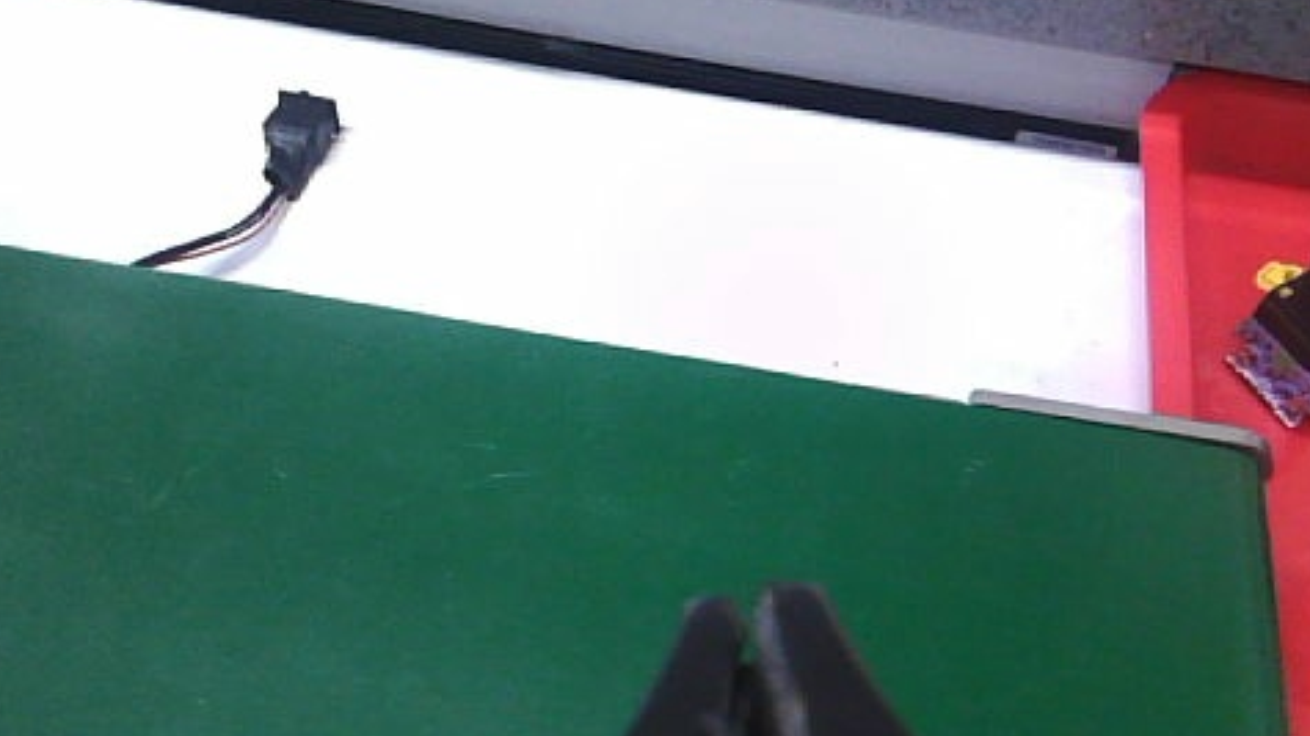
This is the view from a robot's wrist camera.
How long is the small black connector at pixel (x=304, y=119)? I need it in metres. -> 0.034 m.
